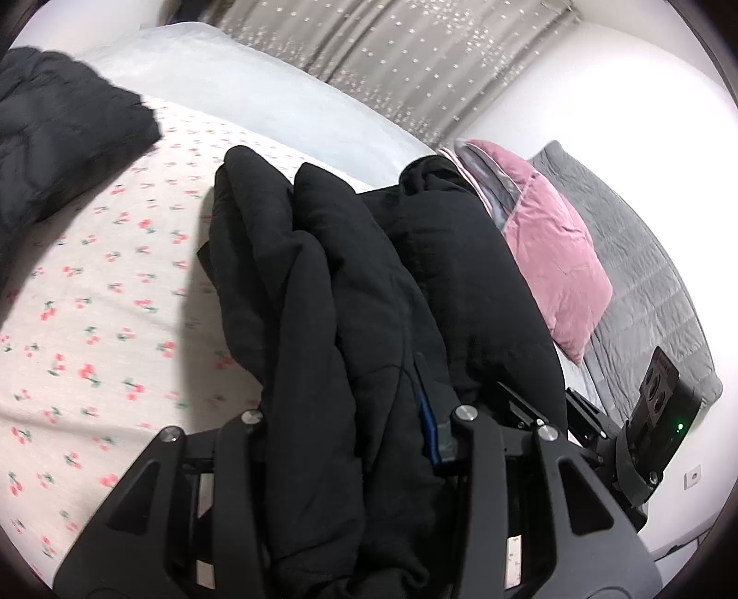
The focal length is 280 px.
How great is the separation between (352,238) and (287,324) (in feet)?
0.202

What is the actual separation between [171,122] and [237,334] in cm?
38.9

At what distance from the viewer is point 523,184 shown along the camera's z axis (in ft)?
2.614

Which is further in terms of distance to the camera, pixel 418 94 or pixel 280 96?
pixel 418 94

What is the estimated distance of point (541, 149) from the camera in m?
1.478

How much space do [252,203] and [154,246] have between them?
12.1 centimetres

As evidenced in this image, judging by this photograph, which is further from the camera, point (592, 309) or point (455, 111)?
point (455, 111)

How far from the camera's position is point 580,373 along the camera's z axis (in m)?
0.795

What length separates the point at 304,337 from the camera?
0.317 feet

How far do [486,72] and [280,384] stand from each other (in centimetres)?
264.8

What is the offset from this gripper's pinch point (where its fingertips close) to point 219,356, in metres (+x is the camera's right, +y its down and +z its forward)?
(-0.100, 0.010, 0.055)

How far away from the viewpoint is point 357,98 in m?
1.827

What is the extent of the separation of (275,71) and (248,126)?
60.6 centimetres

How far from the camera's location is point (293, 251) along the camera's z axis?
12.4 cm

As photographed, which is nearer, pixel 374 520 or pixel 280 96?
pixel 374 520

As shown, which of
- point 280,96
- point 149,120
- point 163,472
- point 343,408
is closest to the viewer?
point 163,472

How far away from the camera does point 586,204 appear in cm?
108.8

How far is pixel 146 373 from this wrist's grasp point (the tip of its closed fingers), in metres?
0.139

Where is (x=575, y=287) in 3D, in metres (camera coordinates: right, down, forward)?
(0.710, -0.023, 0.734)

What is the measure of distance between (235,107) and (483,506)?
2.128ft

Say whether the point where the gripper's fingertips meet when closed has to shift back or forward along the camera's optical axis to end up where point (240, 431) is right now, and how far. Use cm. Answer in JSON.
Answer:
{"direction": "back", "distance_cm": 5.9}

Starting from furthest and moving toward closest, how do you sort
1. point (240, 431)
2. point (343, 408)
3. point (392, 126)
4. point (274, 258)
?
point (392, 126) > point (274, 258) > point (343, 408) > point (240, 431)

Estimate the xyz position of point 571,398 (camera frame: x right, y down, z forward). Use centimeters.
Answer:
(20.8, 10.2, 20.6)

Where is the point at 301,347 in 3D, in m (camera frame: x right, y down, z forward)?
(-0.019, 0.018, 0.094)

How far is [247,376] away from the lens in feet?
0.628

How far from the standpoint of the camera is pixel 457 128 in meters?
2.049

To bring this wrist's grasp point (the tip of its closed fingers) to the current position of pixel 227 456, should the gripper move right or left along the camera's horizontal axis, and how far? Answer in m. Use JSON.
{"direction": "left", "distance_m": 0.034}
